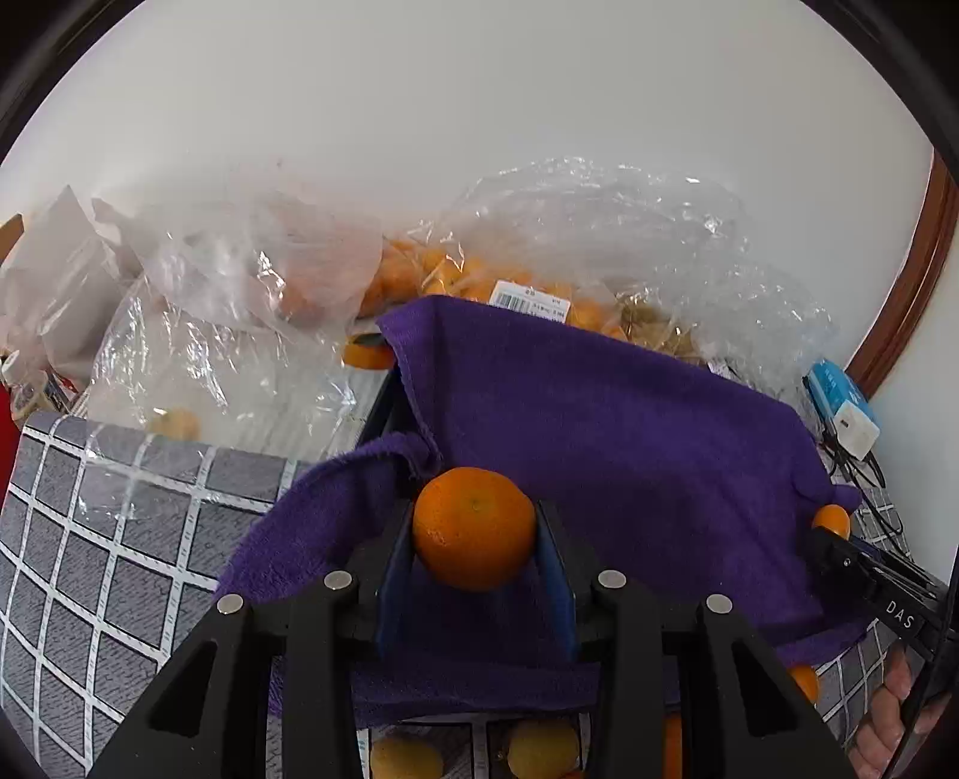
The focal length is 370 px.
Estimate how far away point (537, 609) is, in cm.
13.2
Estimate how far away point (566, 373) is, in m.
0.234
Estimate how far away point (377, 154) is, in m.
0.261
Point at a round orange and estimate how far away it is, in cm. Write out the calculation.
Pixel: (474, 523)
Endpoints: (413, 515), (533, 543)
Apparent span = sqrt((533 - 413)^2 + (543 - 515)^2) = 123 px
Actual span: about 3.6 cm
Depth = focal length * actual span / apparent span = 370 * 3.6 / 123 = 10.8 cm
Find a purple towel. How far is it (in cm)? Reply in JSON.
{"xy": [694, 482], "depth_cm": 20.1}
